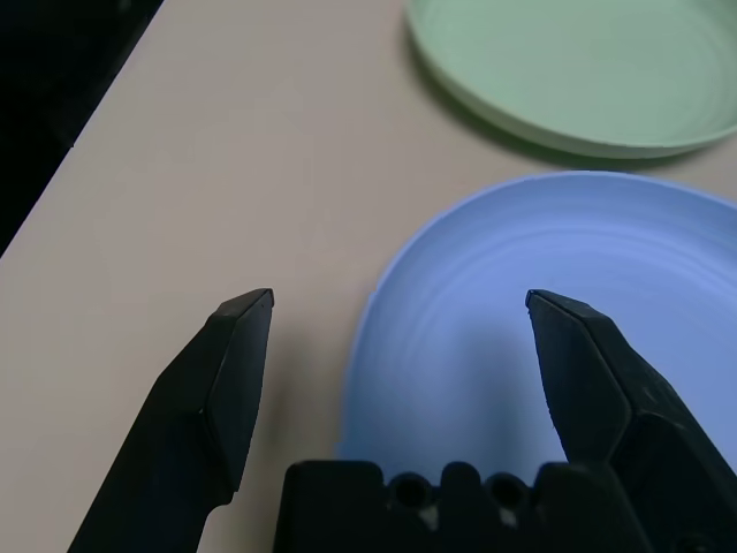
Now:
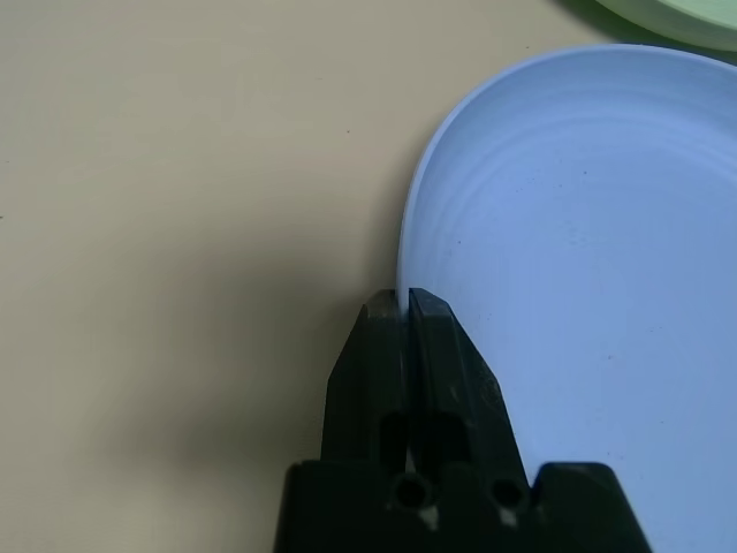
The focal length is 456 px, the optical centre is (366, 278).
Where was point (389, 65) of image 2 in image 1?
[333, 225]
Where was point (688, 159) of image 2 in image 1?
[613, 263]
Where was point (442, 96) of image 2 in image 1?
[382, 244]
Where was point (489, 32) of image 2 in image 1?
[418, 182]
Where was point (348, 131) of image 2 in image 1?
[301, 290]
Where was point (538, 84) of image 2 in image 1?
[456, 227]
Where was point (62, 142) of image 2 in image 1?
[58, 339]
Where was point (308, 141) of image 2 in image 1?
hidden
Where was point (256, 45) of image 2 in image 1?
[218, 228]
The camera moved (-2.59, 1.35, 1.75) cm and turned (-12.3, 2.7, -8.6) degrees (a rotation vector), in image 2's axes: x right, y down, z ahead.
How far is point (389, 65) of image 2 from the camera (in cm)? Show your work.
Same point in image 1: (333, 225)
Lens distortion: small
Corrected for the turn = (333, 225) rotated by (12.3, -2.7, 8.6) degrees = (325, 115)
Parallax in x = 325 - 389 = -64 px
Pixels from centre = 325 - 366 = -41 px
Depth = (focal length × move right - pixels from centre × move ahead) / parallax = (456 × (-2.59) - (-41) × 1.75) / (-64) = (-1181.04 - (-71.75)) / (-64) = -1109.29 / (-64) = 17.3 cm
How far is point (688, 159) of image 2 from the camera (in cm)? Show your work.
Same point in image 1: (613, 263)
Lens distortion: small
Corrected for the turn = (613, 263) rotated by (12.3, -2.7, 8.6) degrees = (598, 201)
Parallax in x = 598 - 688 = -90 px
Pixels from centre = 598 - 366 = 232 px
Depth = (focal length × move right - pixels from centre × move ahead) / parallax = (456 × (-2.59) - 232 × 1.75) / (-90) = (-1181.04 - 406) / (-90) = -1587.04 / (-90) = 17.6 cm
